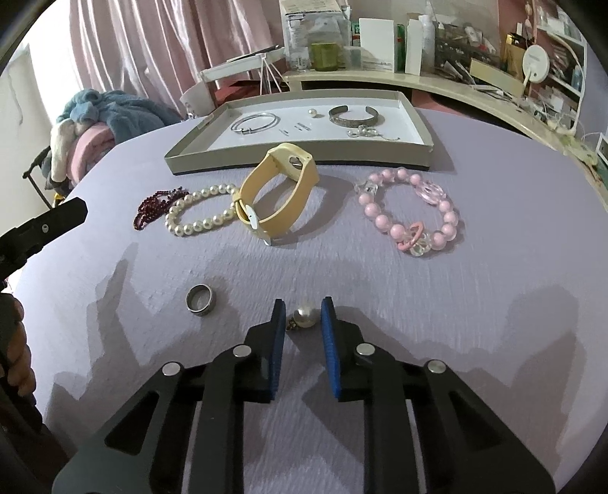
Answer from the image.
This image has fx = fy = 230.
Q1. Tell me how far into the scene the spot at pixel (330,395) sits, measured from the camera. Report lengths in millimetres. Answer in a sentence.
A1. The range from the camera to the spot at pixel (330,395) is 101 mm.

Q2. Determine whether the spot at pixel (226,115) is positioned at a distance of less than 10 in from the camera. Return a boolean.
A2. false

